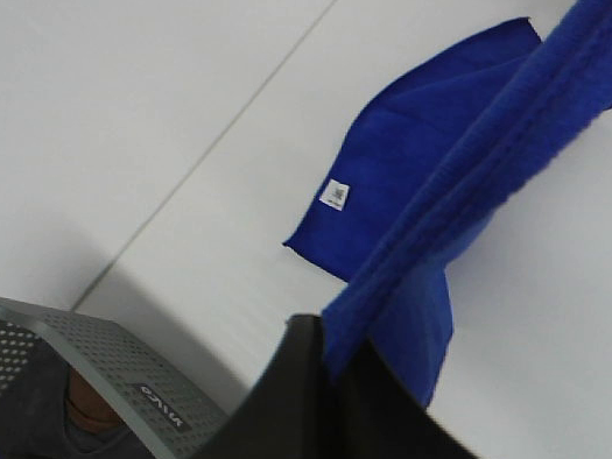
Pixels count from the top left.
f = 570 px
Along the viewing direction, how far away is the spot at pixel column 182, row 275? around 59.9 cm
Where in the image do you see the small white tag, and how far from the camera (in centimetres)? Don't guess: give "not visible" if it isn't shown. column 333, row 195, 56.2 cm
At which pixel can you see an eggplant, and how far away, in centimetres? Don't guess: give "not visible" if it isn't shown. not visible
